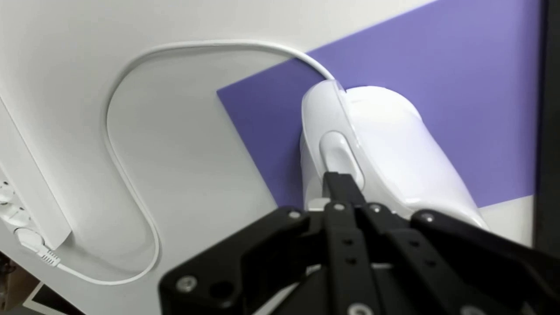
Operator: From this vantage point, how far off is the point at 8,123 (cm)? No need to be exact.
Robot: 37 cm
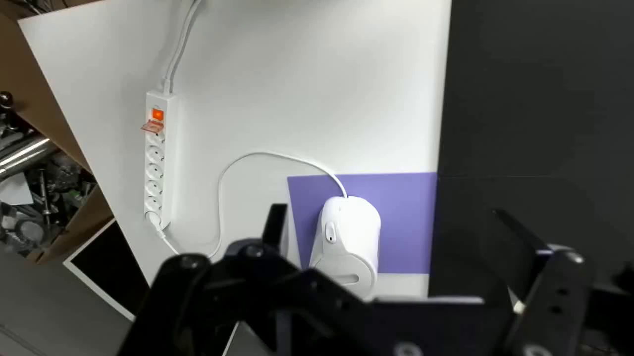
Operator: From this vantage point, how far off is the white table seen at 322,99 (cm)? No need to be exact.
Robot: 68 cm
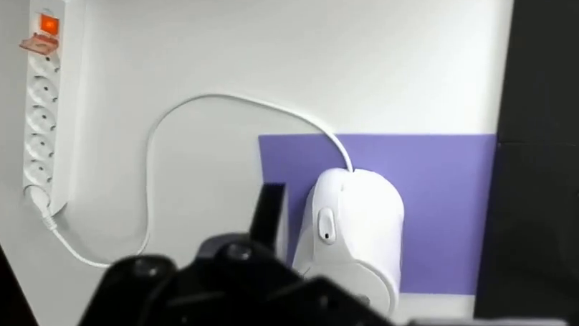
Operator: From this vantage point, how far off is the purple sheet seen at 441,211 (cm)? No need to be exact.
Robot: 70 cm
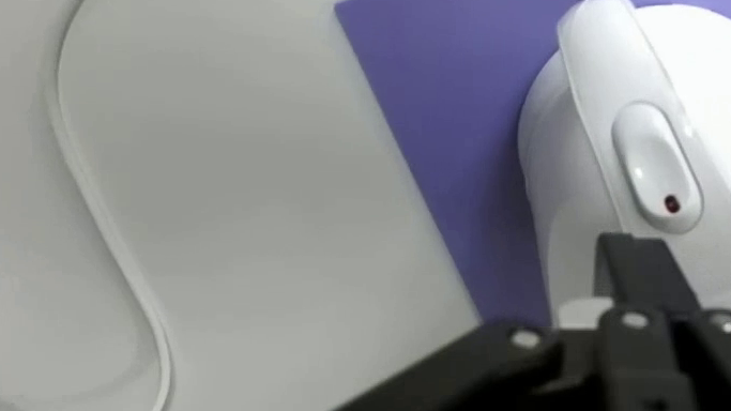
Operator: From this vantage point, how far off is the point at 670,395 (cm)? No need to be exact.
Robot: 9 cm
